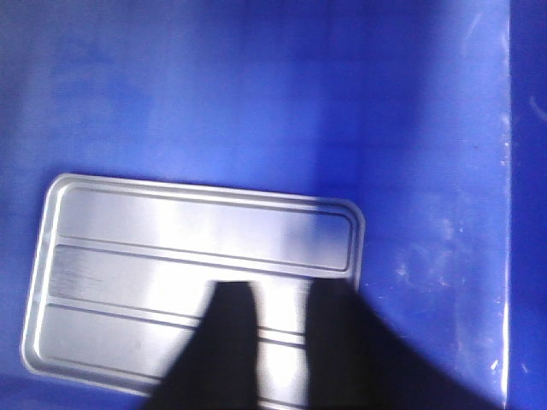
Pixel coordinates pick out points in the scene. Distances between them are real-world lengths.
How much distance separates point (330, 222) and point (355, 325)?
21.5cm

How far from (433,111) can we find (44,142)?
0.311 metres

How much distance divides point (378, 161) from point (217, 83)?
141 mm

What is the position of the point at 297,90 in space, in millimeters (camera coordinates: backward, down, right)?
(-324, -77, 18)

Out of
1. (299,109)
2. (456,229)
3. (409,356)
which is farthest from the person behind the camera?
(299,109)

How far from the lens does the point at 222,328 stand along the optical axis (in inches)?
3.22

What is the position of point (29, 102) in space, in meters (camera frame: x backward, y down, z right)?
(-0.367, -0.076, -0.209)

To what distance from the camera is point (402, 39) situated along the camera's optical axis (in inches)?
12.31

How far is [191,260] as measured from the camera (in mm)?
311

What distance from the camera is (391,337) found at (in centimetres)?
7.7

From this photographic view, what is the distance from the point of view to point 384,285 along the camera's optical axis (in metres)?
0.284

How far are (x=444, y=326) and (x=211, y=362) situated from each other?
241mm

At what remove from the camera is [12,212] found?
1.136 ft

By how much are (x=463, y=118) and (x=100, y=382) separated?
0.317 metres

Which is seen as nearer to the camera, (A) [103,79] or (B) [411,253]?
(B) [411,253]

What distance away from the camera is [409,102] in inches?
12.04

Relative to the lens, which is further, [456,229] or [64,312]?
[64,312]

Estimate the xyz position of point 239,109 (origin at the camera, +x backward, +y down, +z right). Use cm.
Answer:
(-33.1, -6.4, -2.6)

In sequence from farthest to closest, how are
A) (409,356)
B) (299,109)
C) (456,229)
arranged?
1. (299,109)
2. (456,229)
3. (409,356)

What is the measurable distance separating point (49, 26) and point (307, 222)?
28.8 centimetres

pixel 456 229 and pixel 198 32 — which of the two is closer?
pixel 456 229

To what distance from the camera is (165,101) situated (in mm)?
345

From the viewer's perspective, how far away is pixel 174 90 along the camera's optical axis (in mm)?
345
